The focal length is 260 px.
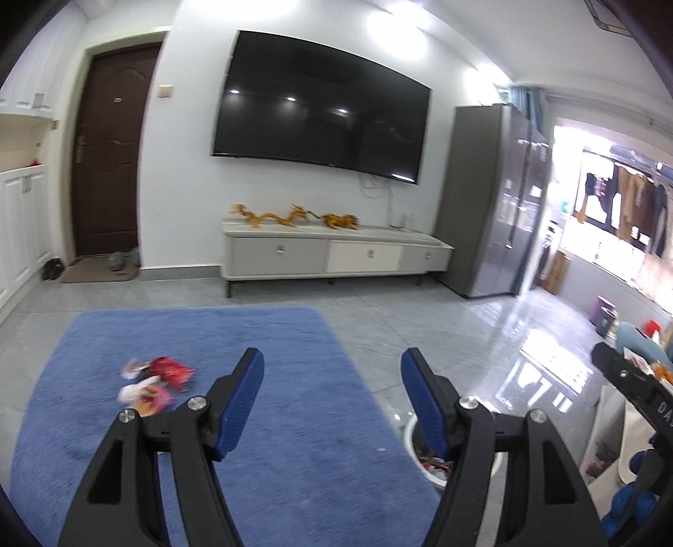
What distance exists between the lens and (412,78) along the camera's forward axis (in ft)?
5.083

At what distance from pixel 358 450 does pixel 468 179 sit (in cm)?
224.6

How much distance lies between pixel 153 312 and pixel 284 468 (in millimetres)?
417

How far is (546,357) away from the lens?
4.351 ft

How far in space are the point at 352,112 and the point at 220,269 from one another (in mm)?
1401

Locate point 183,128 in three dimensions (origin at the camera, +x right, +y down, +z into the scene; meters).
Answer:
(-0.905, -0.935, 1.159)

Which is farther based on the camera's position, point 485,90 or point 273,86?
point 485,90

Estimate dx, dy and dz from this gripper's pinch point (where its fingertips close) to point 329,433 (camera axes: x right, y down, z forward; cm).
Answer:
(-0.4, 16.2, 16.8)

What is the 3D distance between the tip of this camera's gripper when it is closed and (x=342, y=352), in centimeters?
34.4

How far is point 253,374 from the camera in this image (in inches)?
3.95

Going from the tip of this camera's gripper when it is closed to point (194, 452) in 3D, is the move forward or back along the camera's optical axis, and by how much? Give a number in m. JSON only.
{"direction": "back", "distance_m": 0.078}

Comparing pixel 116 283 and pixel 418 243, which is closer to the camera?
pixel 116 283

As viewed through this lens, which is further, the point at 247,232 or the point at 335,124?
the point at 335,124

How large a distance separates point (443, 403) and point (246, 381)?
74 mm

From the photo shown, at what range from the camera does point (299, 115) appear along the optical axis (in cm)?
135.9

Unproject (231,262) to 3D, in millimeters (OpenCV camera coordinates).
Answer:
(-570, -119, 1379)

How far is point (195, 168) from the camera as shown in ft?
4.289

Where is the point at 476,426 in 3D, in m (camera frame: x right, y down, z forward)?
(0.044, 0.044, 0.062)

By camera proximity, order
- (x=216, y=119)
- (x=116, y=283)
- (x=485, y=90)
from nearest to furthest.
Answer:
(x=216, y=119)
(x=116, y=283)
(x=485, y=90)

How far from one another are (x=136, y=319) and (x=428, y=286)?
2.116 meters

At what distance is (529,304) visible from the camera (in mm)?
2242

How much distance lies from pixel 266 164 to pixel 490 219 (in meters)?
1.712

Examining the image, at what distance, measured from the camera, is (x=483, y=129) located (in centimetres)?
161.4

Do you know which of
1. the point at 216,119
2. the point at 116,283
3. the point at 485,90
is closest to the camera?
the point at 216,119

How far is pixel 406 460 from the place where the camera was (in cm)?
26.8

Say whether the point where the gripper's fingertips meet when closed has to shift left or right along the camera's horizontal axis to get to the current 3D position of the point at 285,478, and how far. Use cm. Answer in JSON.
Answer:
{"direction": "left", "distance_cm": 5.4}

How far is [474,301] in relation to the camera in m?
2.028
